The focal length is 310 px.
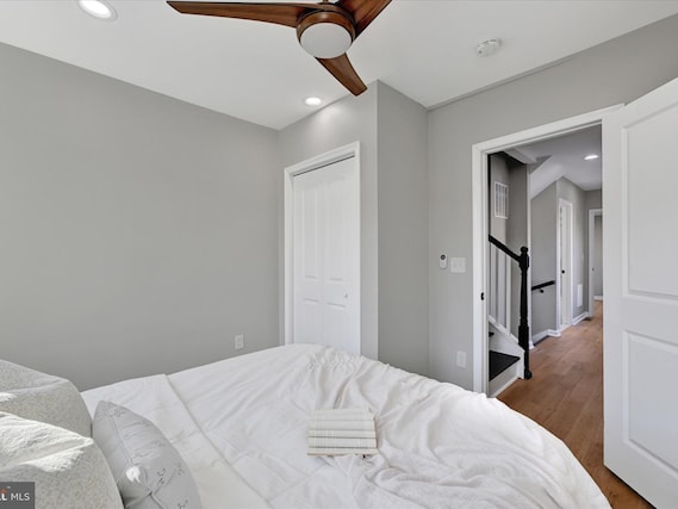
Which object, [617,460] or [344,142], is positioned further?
[344,142]

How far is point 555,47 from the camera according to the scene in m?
1.93

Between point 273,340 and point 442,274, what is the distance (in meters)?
1.75

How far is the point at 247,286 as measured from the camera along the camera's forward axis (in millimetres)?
2973

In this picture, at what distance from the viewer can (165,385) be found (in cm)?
141

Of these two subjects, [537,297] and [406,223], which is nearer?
[406,223]

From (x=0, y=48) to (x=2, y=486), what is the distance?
2.58 m

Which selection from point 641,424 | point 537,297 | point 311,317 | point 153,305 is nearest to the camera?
point 641,424

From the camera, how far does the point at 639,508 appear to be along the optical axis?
1593mm

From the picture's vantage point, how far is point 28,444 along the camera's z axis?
59cm

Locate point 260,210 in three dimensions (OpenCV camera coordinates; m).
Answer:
(-0.77, -0.43, 3.07)

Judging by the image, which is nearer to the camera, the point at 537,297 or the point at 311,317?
the point at 311,317

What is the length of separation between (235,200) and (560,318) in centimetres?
522

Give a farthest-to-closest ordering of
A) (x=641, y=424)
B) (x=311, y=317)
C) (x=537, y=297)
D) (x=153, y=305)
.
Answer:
1. (x=537, y=297)
2. (x=311, y=317)
3. (x=153, y=305)
4. (x=641, y=424)

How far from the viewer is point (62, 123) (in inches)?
80.2

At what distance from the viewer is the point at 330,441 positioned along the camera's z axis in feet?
3.31

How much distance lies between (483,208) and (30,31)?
122 inches

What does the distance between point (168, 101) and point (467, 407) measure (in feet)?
9.48

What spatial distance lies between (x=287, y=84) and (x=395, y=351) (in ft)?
7.08

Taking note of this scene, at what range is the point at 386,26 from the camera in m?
1.75

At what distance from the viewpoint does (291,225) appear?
307 cm

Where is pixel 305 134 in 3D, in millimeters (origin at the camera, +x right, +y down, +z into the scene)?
(-312, -1111, 2896)

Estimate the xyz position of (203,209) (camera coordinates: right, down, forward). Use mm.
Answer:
(-1173, -391, 2687)
